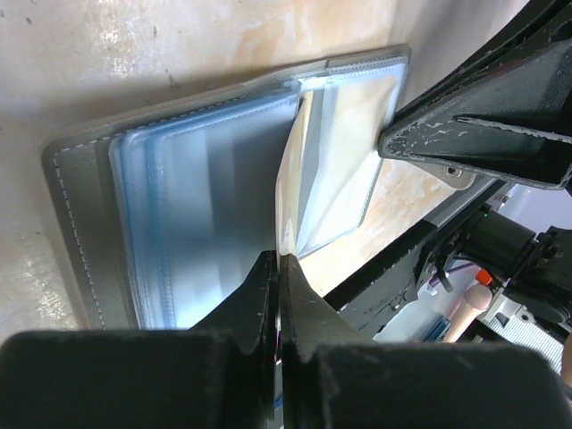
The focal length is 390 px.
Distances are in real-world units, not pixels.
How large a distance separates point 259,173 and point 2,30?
84mm

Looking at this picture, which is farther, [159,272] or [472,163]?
[472,163]

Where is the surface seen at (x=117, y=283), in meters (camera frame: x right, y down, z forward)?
(-0.054, 0.022, 0.123)

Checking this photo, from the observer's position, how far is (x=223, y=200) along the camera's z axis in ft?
0.44

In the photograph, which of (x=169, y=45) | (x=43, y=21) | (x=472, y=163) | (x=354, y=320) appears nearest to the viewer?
(x=43, y=21)

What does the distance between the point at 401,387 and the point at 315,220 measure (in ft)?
0.52

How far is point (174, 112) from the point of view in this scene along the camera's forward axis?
0.11 metres

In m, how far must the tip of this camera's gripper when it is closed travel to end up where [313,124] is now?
0.06

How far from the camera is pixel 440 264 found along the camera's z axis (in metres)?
0.41

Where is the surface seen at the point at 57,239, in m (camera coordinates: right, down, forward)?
(-0.063, 0.007, 0.104)

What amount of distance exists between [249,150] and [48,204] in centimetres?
6.2

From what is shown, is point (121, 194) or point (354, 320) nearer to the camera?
point (121, 194)

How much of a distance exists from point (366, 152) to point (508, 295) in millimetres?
305

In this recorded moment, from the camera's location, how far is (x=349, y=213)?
211 mm

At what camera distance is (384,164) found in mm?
226

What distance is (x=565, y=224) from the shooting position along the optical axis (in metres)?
0.66

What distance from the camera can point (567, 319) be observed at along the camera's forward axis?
1.192ft

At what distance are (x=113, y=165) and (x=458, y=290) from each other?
2.289 feet

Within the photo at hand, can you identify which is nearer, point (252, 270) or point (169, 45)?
point (169, 45)

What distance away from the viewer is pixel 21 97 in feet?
0.27

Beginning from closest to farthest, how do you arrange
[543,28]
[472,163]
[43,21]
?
[43,21]
[543,28]
[472,163]

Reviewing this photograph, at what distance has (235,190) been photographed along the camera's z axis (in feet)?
0.44

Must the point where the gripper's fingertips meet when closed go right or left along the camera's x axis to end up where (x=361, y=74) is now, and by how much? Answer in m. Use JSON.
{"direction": "right", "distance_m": 0.033}

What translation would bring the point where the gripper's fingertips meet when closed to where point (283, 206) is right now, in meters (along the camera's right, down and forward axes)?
(0.002, -0.022, 0.005)

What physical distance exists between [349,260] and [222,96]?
0.18m

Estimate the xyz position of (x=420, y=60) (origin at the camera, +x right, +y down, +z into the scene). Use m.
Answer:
(0.066, -0.076, 0.191)

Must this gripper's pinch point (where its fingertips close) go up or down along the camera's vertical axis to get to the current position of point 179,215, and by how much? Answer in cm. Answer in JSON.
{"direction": "up", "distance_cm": 1.9}
